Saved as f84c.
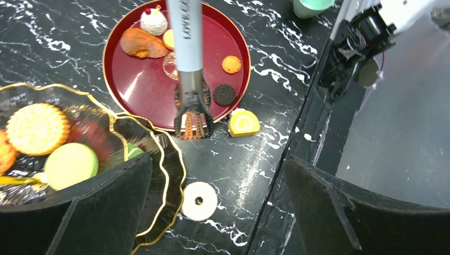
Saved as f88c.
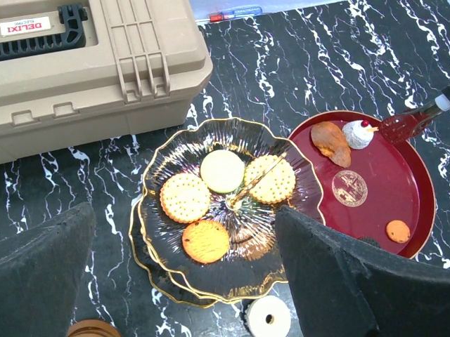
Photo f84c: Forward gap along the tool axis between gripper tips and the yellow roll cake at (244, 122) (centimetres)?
Roughly 22.1 centimetres.
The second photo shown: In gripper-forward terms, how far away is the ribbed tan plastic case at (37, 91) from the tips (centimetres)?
Roughly 21.3 centimetres.
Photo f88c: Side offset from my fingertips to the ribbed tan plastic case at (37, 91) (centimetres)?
17.4 centimetres to the left.
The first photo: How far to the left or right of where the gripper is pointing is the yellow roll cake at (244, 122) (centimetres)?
4.8 centimetres to the right.
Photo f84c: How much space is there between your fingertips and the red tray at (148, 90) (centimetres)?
Roughly 37.2 centimetres.
